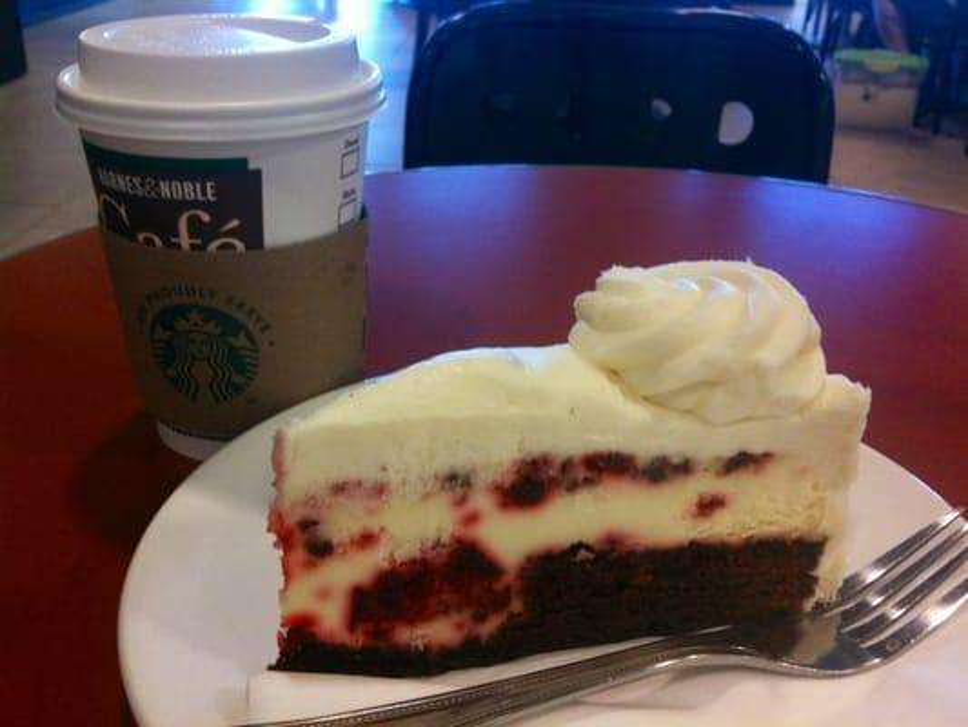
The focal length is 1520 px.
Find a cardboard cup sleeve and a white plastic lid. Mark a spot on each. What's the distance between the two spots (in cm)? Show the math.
Cardboard cup sleeve: at (240, 328), depth ≈ 42.2 cm
White plastic lid: at (217, 77), depth ≈ 39.3 cm
Offset in the image plane ≈ 6.4 cm
Depth offset = 42.2 - 39.3 = 2.9 cm
Straight-line distance = √(offset in the image plane² + depth offset²) = √(6.4² + 2.9²) = 7.0 cm
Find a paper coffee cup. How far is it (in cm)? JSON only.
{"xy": [224, 182], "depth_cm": 40.2}
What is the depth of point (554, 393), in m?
0.383
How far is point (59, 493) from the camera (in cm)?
42.4
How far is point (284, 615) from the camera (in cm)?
38.1
